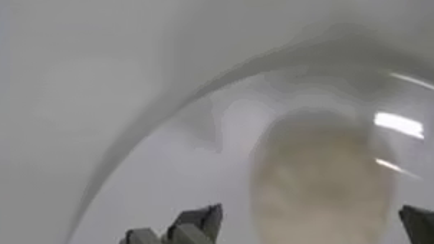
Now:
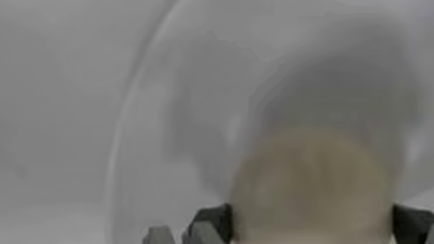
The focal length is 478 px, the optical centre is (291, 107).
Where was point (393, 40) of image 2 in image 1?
[284, 200]
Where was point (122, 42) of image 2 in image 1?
[58, 219]
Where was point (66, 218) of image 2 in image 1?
out of view
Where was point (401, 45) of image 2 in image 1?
[292, 203]
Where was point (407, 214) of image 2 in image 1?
on the gripper
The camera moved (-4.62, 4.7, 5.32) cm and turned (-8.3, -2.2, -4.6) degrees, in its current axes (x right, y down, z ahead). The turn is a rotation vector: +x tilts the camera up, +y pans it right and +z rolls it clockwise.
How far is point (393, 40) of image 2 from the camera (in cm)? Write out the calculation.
Match in image 1: (284, 200)
Lens distortion: small
Corrected for the turn = (284, 200) rotated by (8.3, 2.2, 4.6) degrees = (298, 130)
Shift in x = 298 - 393 = -95 px
Pixels from centre = 298 - 291 = 7 px
Depth = (focal length · move right - pixels from centre · move ahead) / shift = (478 · (-4.62) - 7 · 5.32) / (-95) = (-2208.36 - 37.24) / (-95) = -2245.6 / (-95) = 23.6 cm
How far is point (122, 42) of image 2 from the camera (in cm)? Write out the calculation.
Match in image 1: (58, 219)
Lens distortion: small
Corrected for the turn = (58, 219) rotated by (8.3, 2.2, 4.6) degrees = (80, 129)
Shift in y = 129 - 42 = 87 px
Pixels from centre = 129 - 107 = 22 px
Depth = (focal length · move down - pixels from centre · move ahead) / shift = (478 · 4.7 - 22 · 5.32) / 87 = (2246.6 - 117.04) / 87 = 2129.56 / 87 = 24.5 cm
